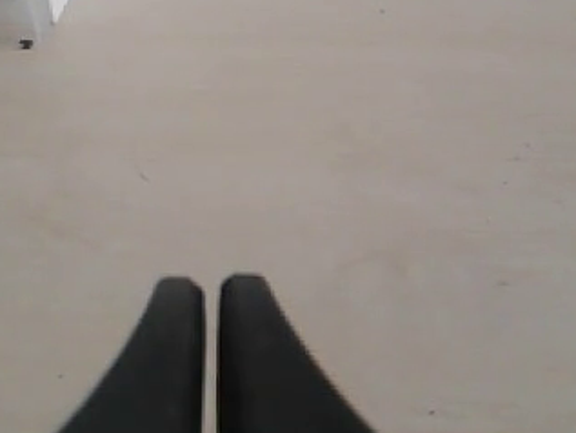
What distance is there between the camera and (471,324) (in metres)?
0.34

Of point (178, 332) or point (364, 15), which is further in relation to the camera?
point (364, 15)

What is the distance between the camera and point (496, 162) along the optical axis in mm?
403

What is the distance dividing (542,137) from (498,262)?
0.272ft

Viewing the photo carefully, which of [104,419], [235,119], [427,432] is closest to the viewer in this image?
[104,419]

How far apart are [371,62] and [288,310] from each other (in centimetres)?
16.9

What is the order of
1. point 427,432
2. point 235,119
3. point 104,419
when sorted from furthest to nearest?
point 235,119 > point 427,432 > point 104,419

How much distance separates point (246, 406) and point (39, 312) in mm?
280

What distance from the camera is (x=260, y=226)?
1.247 ft

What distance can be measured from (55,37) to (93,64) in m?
0.04

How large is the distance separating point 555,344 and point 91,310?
17.0cm

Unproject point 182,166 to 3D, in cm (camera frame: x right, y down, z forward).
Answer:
(-4.8, -2.3, 41.0)

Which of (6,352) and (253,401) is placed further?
(6,352)

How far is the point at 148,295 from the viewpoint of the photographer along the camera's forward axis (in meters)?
0.35

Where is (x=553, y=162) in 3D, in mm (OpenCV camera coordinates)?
(115, -24, 402)

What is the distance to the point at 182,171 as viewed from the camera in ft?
1.34

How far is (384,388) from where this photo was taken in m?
0.32

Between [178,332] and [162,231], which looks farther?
[162,231]

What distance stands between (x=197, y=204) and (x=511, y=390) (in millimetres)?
148

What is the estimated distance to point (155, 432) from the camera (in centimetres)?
8.2

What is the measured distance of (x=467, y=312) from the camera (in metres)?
0.34

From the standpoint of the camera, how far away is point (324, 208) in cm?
38.6

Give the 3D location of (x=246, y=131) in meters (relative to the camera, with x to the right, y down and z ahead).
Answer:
(-0.020, -0.040, 0.426)
